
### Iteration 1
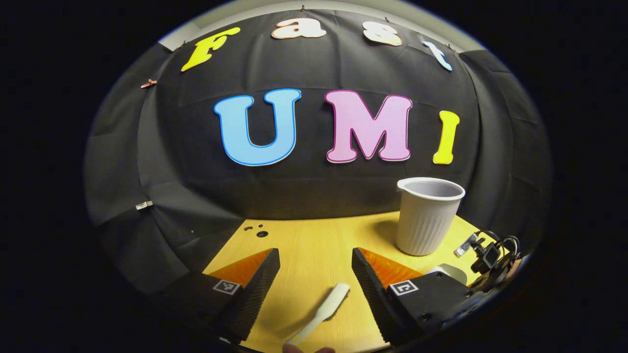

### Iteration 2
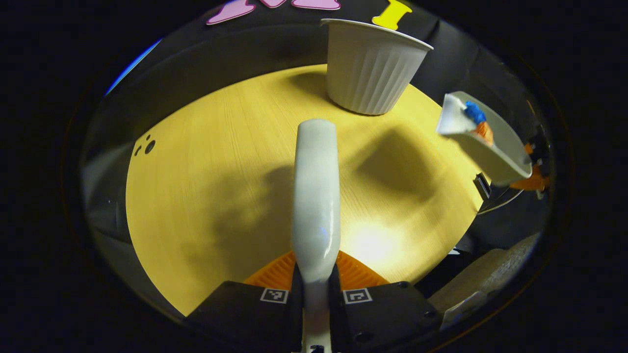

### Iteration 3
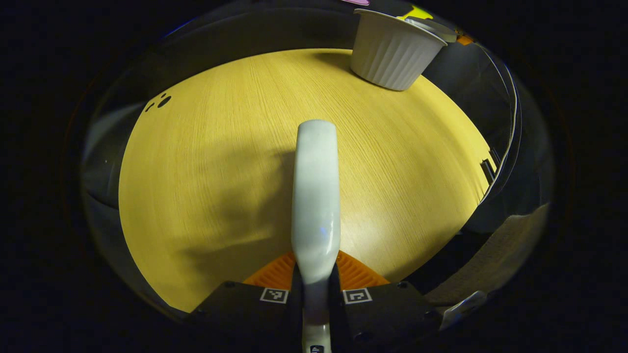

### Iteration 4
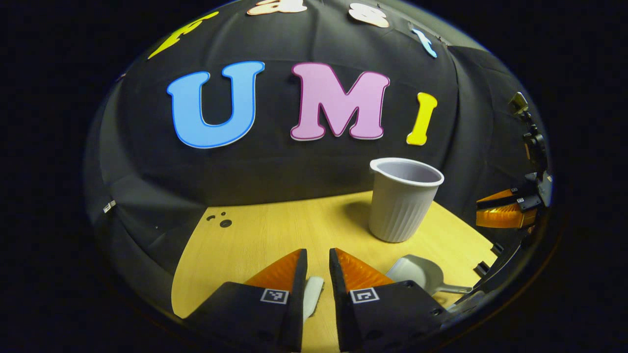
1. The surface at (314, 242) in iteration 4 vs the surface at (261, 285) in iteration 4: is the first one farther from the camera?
yes
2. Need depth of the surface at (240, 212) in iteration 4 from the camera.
around 64.9 cm
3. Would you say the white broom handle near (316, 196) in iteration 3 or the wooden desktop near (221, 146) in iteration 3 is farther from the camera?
the wooden desktop
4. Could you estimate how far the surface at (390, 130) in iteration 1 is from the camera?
around 52.8 cm
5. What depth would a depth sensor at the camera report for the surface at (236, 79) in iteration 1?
around 40.8 cm
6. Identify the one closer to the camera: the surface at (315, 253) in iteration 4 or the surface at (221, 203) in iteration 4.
the surface at (315, 253) in iteration 4
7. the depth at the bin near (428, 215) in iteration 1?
around 34.1 cm
